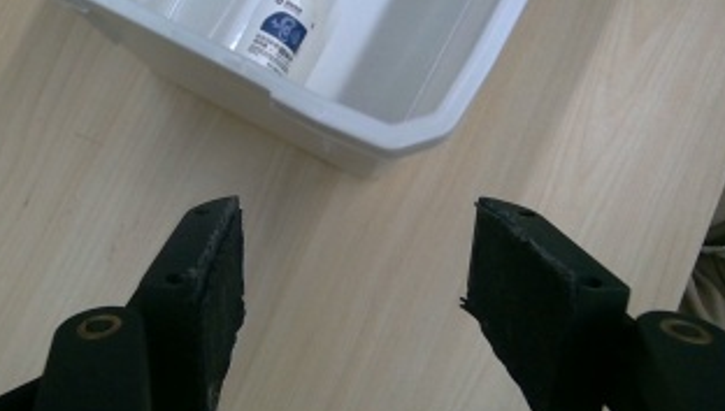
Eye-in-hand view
<question>please estimate depth for the bin at (365, 133)
Measure in centimetres.</question>
<answer>14.7</answer>
<question>In three-dimensional space, how far apart are the bin at (365, 133) and the bottle at (286, 29), in centimetres?</question>
<answer>13.1</answer>
<question>What is the distance between pixel (721, 242) and pixel (356, 293), measured point to point, in centimetres?</question>
<answer>31.8</answer>
<question>Pixel (61, 75) is it farther from camera than pixel (721, 242)? Yes or no?</question>
<answer>No</answer>
<question>From the camera, how far is the bottle at (286, 29), in centimetres?</question>
<answer>25.2</answer>
<question>Tell me: pixel (414, 147) or pixel (31, 103), which is nearer the camera?</question>
<answer>pixel (414, 147)</answer>
<question>need distance pixel (31, 103) to pixel (568, 101)
Measure in centimetres.</question>
<answer>30.3</answer>
<question>How much distance separates the camera from pixel (568, 101), in centimetres?</question>
<answer>28.6</answer>
